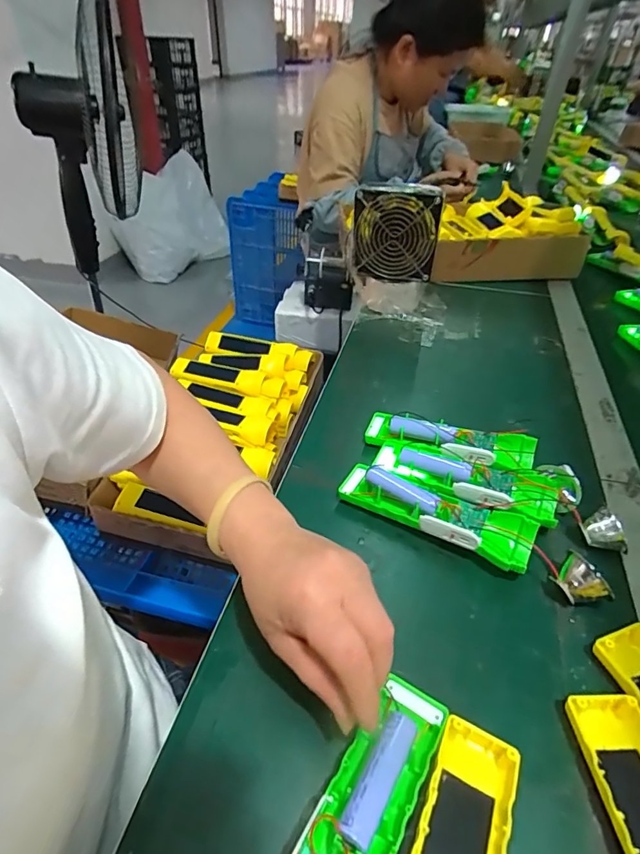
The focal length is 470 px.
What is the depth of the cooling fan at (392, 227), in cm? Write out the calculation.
Endpoints: (396, 184), (396, 283)
Real span ≈ 14.2 cm
Span in the image = 283 - 184 = 99 px
Depth = focal length × real span / span in the image = 470 × 14.2 / 99 = 67.4 cm
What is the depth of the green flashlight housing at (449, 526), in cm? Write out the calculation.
Endpoints: (348, 473), (531, 553)
Real span ≈ 17.1 cm
Span in the image = √((531 - 348)² + (553 - 473)²) = 200 px
Depth = focal length × real span / span in the image = 470 × 17.1 / 200 = 40.2 cm
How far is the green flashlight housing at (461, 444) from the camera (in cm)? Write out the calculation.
Endpoints: (367, 427), (534, 454)
Real span ≈ 17.0 cm
Span in the image = √((534 - 367)² + (454 - 427)²) = 169 px
Depth = focal length × real span / span in the image = 470 × 17.0 / 169 = 47.3 cm
